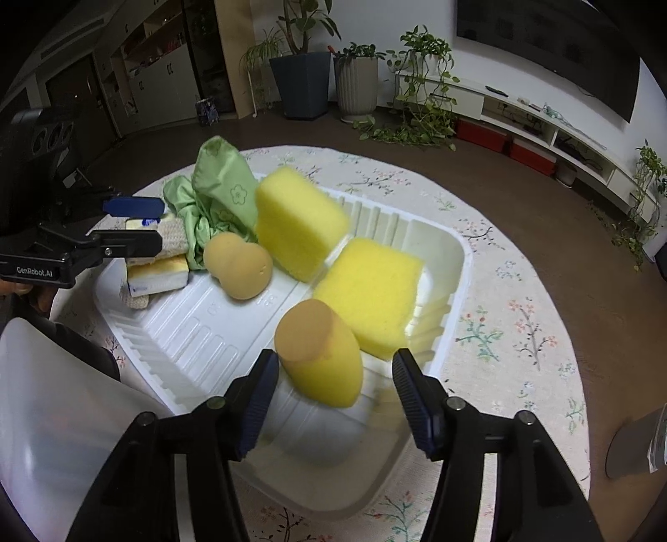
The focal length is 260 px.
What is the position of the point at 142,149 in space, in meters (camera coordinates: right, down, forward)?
(-2.107, -1.550, 1.897)

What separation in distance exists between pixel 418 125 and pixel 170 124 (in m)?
2.877

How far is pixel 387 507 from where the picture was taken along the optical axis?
0.326 feet

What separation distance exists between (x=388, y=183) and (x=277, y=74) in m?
1.775

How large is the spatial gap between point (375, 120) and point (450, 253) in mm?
1641

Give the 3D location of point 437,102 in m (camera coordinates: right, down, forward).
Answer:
(0.582, -1.061, 1.073)

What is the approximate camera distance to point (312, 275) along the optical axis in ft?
0.566

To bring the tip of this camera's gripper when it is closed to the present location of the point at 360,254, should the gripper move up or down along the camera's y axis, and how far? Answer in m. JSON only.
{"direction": "up", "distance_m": 0.059}

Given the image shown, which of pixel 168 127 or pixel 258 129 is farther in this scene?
pixel 168 127

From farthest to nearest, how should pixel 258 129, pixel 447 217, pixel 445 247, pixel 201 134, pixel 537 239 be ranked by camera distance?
pixel 201 134, pixel 258 129, pixel 537 239, pixel 447 217, pixel 445 247

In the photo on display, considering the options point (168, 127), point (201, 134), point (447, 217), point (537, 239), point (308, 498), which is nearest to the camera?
point (308, 498)

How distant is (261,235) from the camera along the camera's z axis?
170 millimetres

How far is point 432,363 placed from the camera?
0.117 metres

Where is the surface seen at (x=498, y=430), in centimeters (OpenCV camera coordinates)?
(5.4, 4.6, 6.1)

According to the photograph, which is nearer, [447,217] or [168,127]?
[447,217]

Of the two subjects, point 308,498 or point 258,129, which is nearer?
point 308,498

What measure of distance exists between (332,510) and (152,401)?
133 mm

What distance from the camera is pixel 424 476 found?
10.8 centimetres

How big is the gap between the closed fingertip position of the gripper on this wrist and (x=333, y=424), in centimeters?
3.9

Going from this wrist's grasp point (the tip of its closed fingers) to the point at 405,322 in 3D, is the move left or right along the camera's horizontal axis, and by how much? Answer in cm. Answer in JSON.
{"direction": "right", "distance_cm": 3.9}

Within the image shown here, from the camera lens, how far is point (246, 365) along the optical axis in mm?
151

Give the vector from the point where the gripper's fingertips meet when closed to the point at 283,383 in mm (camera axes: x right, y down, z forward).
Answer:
(-32, 20, 15)

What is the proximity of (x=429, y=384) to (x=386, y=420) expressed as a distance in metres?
0.057

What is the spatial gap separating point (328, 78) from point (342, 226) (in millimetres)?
1956

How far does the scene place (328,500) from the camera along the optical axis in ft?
0.282

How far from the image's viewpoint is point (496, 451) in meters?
0.059

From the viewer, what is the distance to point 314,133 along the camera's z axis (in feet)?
4.582
